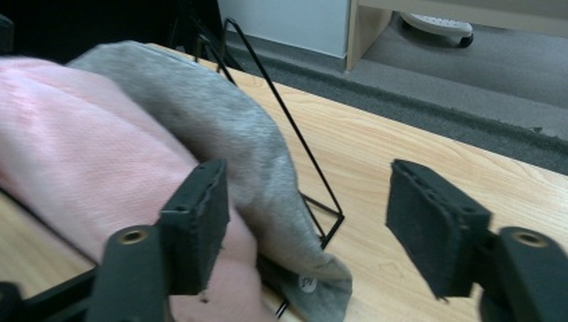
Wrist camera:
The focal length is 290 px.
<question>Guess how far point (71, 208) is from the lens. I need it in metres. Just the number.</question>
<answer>0.093</answer>
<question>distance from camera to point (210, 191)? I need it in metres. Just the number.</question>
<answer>0.078</answer>
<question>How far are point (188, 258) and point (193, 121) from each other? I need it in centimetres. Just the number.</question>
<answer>10.4</answer>
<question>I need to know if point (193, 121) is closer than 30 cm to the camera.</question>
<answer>yep</answer>
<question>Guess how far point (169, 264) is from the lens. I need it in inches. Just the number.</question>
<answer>2.6</answer>
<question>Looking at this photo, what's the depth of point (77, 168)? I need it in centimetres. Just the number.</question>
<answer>9.0</answer>
